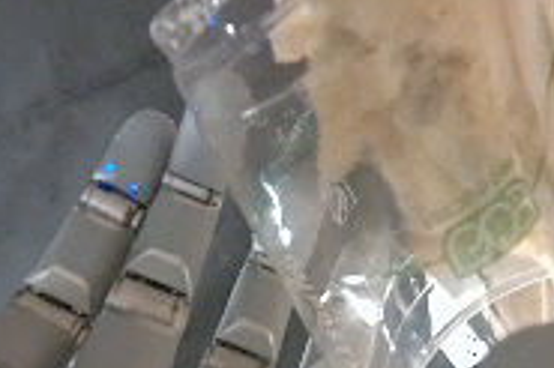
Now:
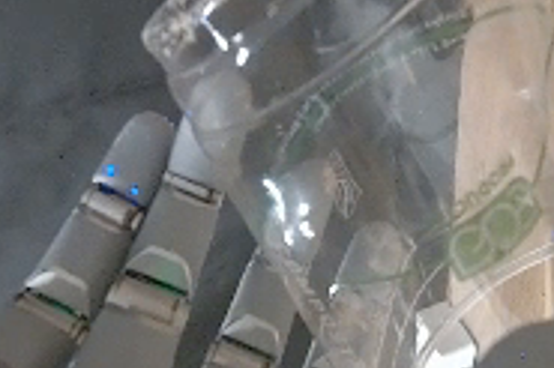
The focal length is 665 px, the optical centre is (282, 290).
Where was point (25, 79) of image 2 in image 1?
[0, 89]
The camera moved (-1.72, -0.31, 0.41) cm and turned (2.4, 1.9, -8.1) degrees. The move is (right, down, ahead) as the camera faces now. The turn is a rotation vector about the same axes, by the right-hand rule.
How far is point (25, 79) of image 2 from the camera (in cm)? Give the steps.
Same point in image 1: (0, 89)
Lens distortion: small, but non-square pixels can throw off triangulation
Depth by eye ≈ 48.4 cm
